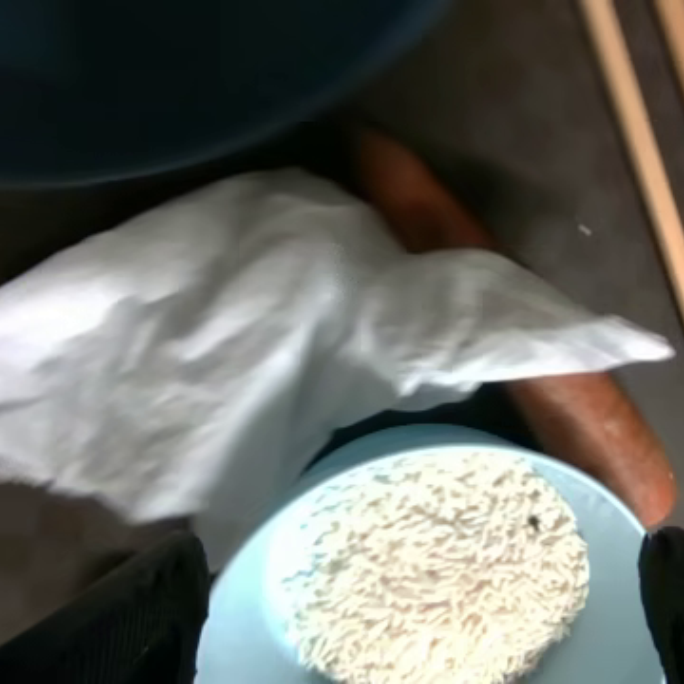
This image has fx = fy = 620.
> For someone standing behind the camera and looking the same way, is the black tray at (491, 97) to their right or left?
right
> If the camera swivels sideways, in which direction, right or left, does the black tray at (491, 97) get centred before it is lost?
right
